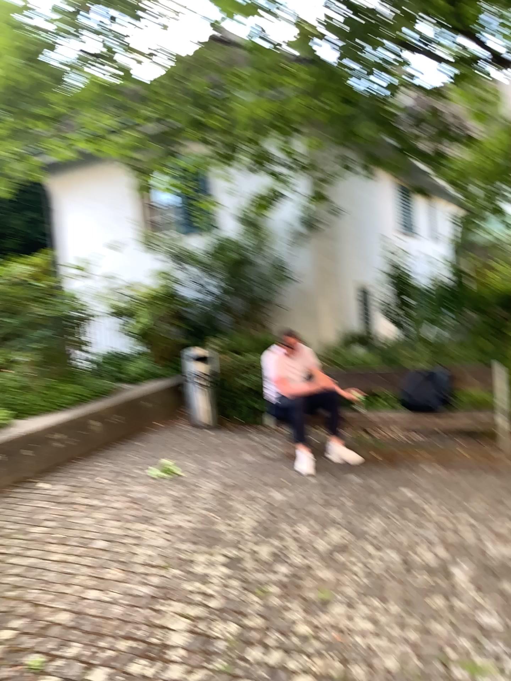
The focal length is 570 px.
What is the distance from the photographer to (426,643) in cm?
208

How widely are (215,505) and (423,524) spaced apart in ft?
4.22

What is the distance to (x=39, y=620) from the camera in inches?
96.9

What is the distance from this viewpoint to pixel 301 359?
4.84 metres

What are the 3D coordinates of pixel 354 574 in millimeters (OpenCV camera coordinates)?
(460, 1116, 2613)

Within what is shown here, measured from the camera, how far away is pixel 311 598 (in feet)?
8.02

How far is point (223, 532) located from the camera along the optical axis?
3.21 metres

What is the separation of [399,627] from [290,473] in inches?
77.5

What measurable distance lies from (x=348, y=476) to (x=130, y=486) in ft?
5.14

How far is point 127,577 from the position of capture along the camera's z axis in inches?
109

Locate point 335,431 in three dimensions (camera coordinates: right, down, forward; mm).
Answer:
(693, 837, 4836)

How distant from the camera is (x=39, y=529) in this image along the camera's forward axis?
3.45m

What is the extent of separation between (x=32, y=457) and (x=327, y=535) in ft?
9.26

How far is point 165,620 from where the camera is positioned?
238 centimetres

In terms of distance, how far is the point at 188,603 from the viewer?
249cm

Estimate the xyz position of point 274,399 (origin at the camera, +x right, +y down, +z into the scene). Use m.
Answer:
(0.17, 0.55, 4.73)
